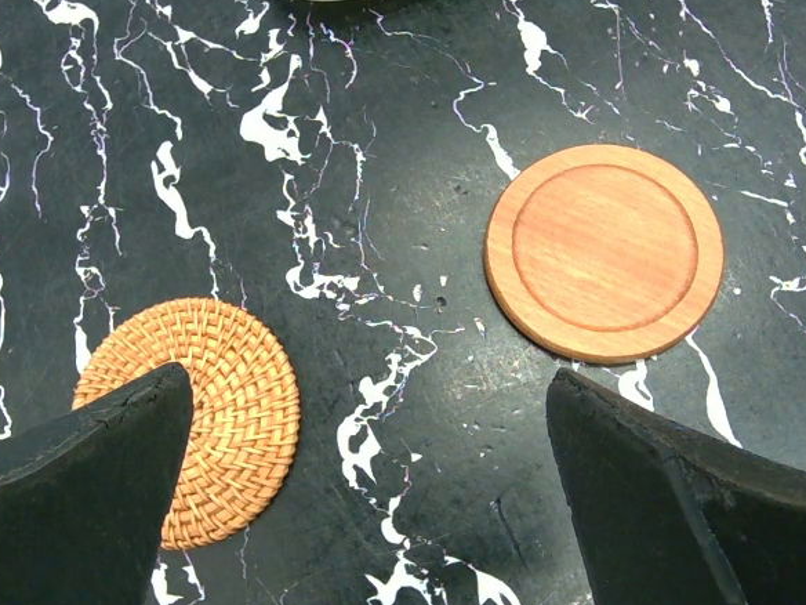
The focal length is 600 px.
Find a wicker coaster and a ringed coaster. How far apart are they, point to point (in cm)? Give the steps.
Wicker coaster: at (199, 333), depth ≈ 24.4 cm
Ringed coaster: at (605, 250), depth ≈ 23.1 cm
Offset in the image plane ≈ 16.4 cm
Depth offset = 24.4 − 23.1 = 1.3 cm
Distance = √(offset in the image plane² + depth offset²) = √(16.4² + 1.3²) = 16.5 cm
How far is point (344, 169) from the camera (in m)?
0.264
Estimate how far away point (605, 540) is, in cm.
11.3
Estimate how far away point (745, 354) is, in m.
0.219
